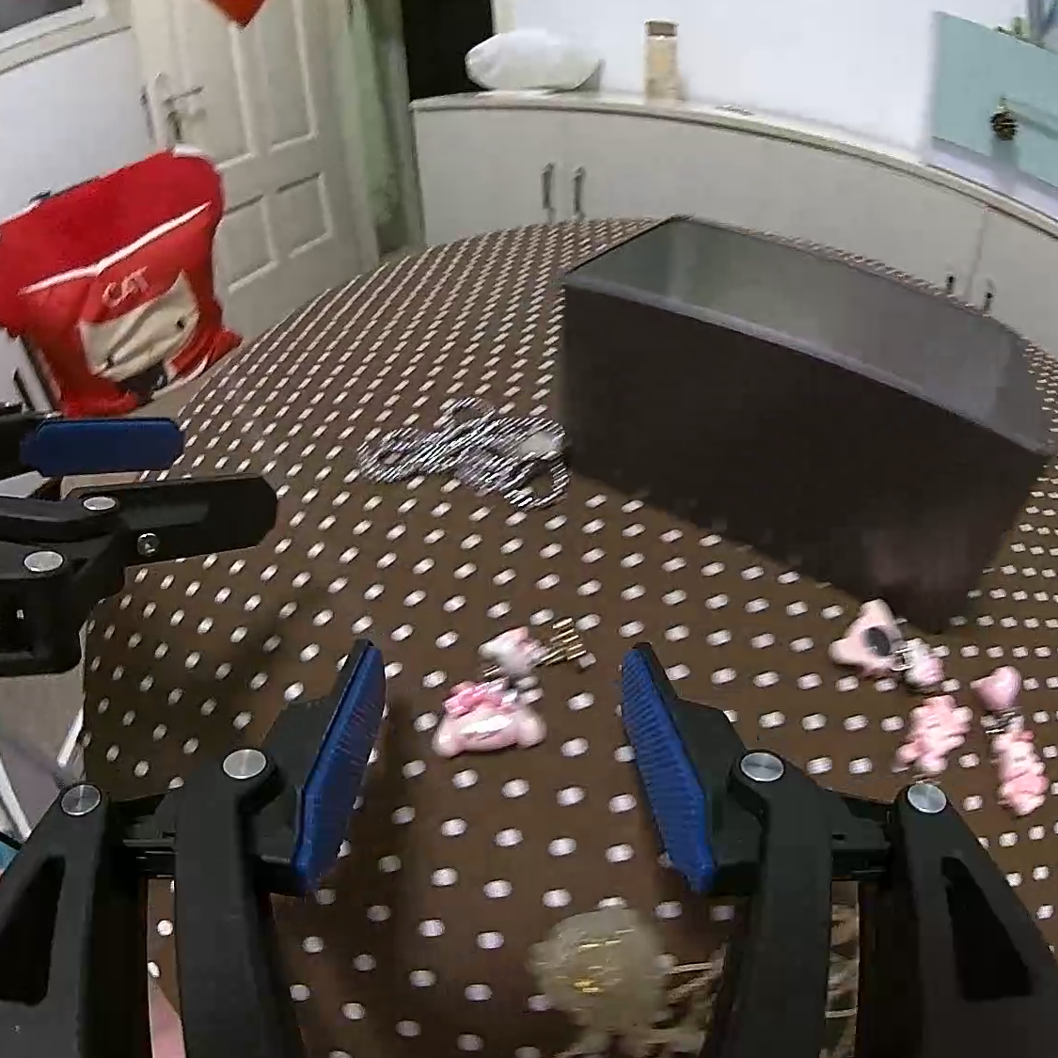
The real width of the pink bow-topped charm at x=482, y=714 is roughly 2.1 cm.
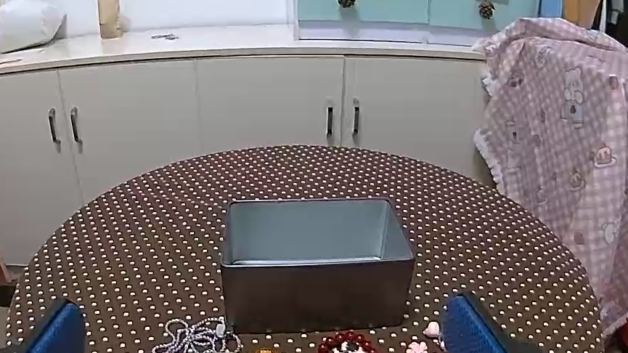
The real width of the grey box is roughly 13.7 cm.
